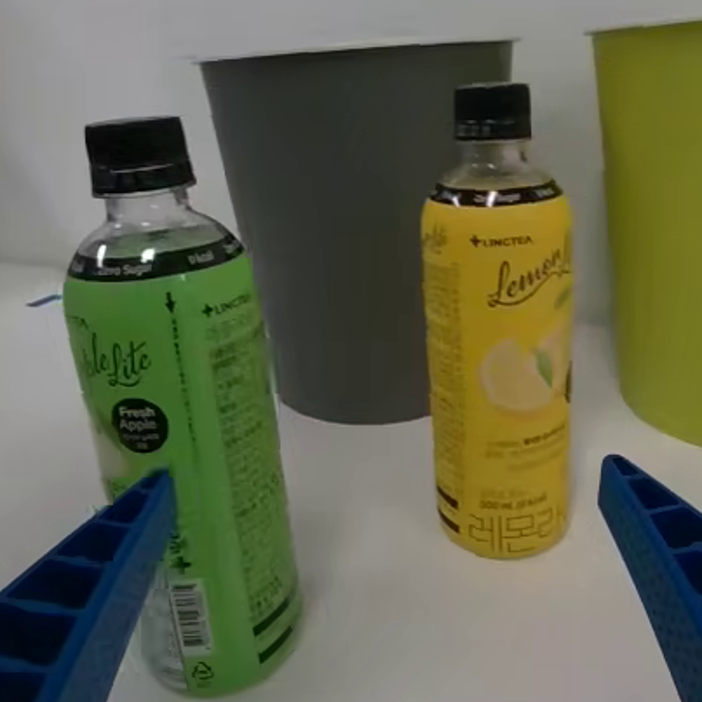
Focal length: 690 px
[request] After mirroring the image top-to-bottom, is the small green bottle at (x=183, y=422) on the left or right side?
[A] right [B] left
[reply] B
[request] After releasing the small green bottle at (x=183, y=422), which way in the camera image should the wrist move to get to the yellow bottle at (x=495, y=352), left or right?
[A] left [B] right
[reply] B
